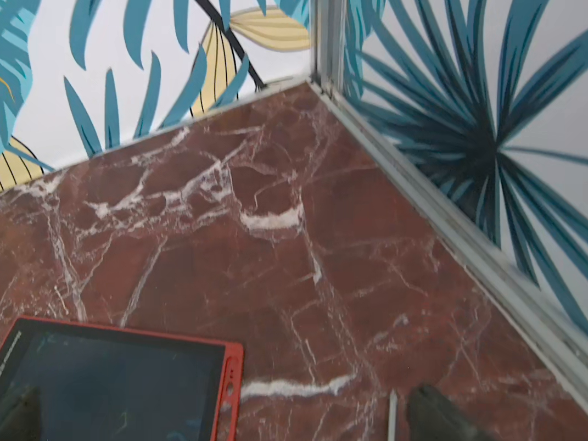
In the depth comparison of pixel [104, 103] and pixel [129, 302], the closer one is pixel [129, 302].
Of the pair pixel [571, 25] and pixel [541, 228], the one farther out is pixel [541, 228].
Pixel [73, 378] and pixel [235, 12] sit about forty-two centimetres from each other.
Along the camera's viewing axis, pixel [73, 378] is twenty-nine centimetres out.
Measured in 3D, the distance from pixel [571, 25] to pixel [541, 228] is fifteen centimetres.
